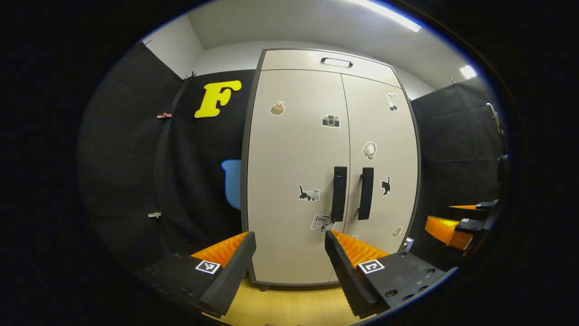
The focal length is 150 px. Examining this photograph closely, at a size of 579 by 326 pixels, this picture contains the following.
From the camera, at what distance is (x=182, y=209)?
70.1 cm

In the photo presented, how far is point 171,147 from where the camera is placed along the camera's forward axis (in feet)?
2.25

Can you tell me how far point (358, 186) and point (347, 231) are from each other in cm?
14.4

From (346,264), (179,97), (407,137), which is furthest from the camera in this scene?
(179,97)

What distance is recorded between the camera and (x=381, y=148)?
1.094 feet

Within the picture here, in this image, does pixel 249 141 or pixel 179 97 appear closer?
pixel 249 141

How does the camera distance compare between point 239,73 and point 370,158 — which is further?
point 239,73

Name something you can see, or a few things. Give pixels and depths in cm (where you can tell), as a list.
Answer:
- small black handle (336, 62): 36.0 cm
- small box (407, 244)

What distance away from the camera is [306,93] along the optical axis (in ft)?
1.16

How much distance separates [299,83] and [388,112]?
0.28m

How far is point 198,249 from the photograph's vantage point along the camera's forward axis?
2.332 ft

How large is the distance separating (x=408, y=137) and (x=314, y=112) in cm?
31.1

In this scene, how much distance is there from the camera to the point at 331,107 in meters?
0.35

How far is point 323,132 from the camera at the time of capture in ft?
1.14

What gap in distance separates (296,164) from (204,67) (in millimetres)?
1271

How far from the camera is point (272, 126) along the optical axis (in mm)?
350

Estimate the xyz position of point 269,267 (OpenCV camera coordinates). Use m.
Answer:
(-0.057, 0.355, 0.336)

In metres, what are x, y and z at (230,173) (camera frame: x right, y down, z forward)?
(-0.312, 0.049, 0.726)
